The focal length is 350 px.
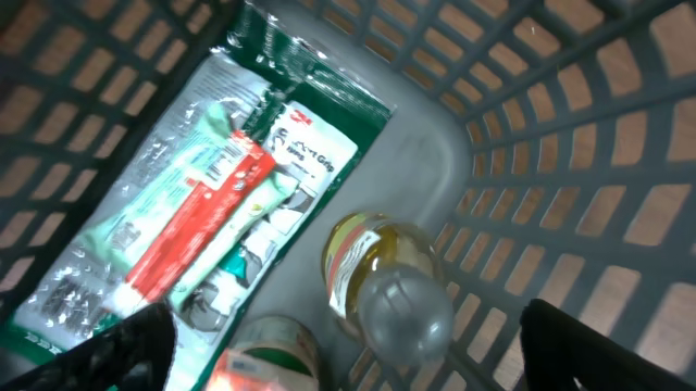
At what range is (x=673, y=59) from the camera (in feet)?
0.415

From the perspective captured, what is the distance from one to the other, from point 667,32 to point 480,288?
0.132 metres

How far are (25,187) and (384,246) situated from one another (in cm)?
20.9

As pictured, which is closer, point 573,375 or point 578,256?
point 573,375

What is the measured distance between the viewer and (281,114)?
258mm

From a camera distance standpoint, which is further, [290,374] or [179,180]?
[179,180]

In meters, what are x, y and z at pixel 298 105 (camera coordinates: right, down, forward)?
(-0.037, -0.067, 0.260)

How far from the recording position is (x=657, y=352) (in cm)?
10.2

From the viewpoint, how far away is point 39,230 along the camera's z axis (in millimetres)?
228

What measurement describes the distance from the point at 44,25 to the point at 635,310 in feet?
0.858

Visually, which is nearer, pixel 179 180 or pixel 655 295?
pixel 655 295

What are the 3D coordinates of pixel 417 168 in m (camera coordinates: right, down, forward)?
(0.053, -0.021, 0.276)

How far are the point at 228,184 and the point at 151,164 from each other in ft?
0.237

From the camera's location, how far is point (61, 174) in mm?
217

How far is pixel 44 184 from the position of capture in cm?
21.0

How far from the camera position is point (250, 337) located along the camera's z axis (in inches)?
9.38

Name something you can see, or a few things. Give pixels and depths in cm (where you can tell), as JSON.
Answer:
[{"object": "bottle", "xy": [375, 273]}, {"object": "green packet", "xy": [145, 214], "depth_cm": 22.8}]

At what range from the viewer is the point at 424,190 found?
27.7cm
